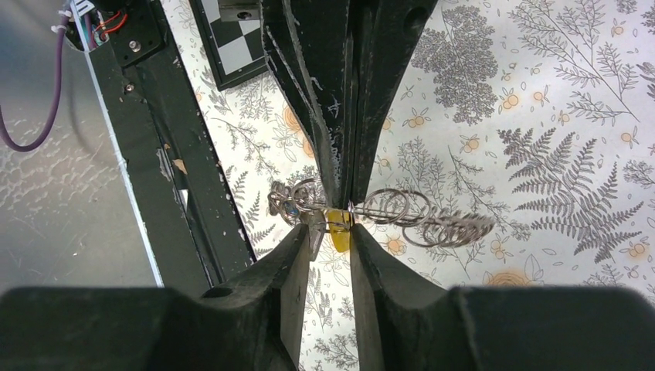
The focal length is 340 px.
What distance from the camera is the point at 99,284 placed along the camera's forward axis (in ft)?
1.393

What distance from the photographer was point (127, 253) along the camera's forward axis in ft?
1.376

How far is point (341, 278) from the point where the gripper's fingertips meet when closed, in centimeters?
23.0

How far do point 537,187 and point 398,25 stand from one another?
302 millimetres

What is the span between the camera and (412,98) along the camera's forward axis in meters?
0.364

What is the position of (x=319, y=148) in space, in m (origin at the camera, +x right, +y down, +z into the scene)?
(-0.005, -0.018, 0.147)

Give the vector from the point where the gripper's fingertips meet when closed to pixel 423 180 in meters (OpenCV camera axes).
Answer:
(0.100, -0.028, 0.206)

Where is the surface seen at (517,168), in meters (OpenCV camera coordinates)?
(0.190, -0.021, 0.337)

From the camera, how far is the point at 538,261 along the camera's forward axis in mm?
326

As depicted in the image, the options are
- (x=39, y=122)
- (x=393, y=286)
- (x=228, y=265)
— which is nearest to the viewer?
(x=393, y=286)

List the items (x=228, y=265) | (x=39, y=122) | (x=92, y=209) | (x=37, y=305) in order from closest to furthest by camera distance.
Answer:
(x=37, y=305) < (x=228, y=265) < (x=92, y=209) < (x=39, y=122)

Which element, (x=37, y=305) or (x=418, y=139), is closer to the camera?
(x=37, y=305)

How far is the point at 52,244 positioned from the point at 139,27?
313mm

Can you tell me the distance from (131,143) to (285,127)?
0.686ft

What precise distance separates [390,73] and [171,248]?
38.1cm

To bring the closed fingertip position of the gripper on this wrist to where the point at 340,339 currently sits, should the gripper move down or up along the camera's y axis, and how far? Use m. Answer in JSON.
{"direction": "down", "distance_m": 0.144}

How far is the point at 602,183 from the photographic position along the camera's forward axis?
1.050 feet

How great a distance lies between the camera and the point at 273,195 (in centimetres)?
38.8

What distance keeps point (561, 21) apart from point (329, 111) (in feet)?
1.172

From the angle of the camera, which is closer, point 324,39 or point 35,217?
point 324,39

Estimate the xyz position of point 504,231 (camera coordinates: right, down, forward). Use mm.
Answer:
(175, 43, 335)

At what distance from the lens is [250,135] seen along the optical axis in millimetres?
400

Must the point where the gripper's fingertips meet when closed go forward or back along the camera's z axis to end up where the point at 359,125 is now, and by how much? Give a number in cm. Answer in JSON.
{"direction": "back", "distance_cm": 2.7}

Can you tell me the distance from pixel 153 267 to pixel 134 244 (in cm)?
4.0

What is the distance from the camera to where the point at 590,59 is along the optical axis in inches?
13.02

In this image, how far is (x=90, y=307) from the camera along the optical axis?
3.3cm

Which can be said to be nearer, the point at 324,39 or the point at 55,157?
the point at 324,39
